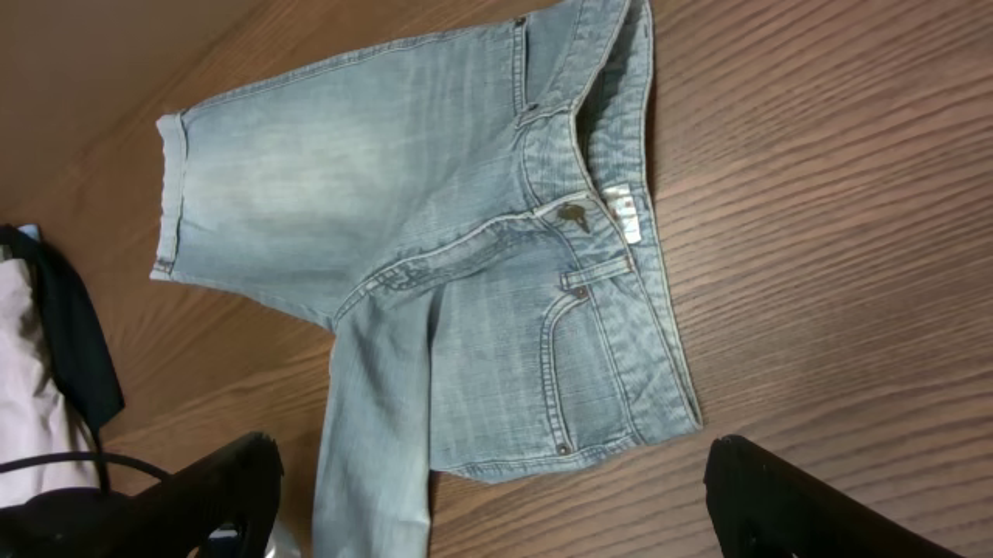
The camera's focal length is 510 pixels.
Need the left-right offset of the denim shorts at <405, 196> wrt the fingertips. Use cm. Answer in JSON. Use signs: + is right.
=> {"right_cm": -7.9}
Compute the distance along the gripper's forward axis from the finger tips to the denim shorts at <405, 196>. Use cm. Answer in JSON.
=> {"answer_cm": 36.3}
